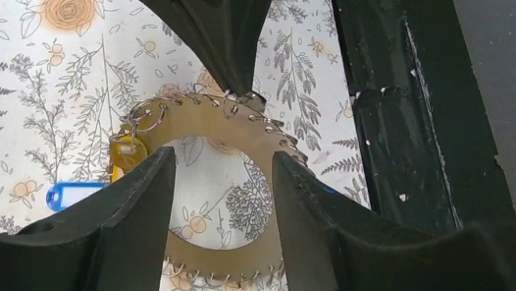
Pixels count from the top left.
The blue tag at (64, 194) within 0.09 m of the fingers' ends? Yes or no?
no

Would lining up on the yellow tag at (128, 151) mean heading right? Yes or no?
no

I need the approach-axis distance from the fingertips to the yellow tag at (128, 151).
0.050 m

